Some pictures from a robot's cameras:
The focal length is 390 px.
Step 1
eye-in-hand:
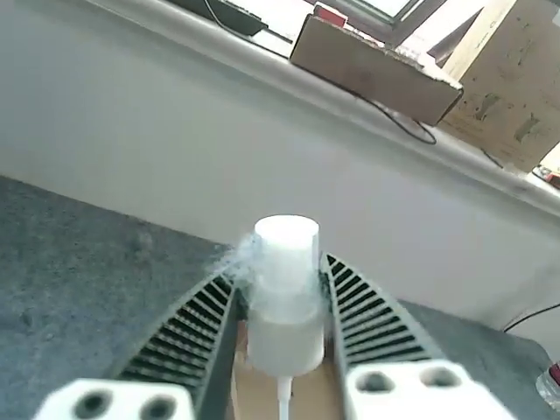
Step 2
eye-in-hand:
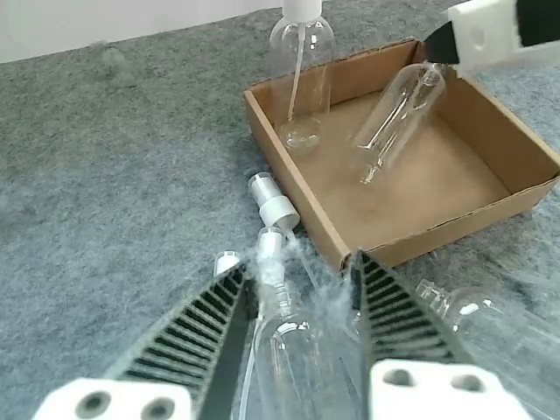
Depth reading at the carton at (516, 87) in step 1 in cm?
~45.7 cm
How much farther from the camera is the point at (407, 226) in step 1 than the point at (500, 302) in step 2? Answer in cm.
33.6 cm
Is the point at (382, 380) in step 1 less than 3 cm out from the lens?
no
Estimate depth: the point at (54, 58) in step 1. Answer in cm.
~40.7 cm
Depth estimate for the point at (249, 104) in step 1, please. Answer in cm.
~44.9 cm
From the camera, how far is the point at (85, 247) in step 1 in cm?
~43.6 cm
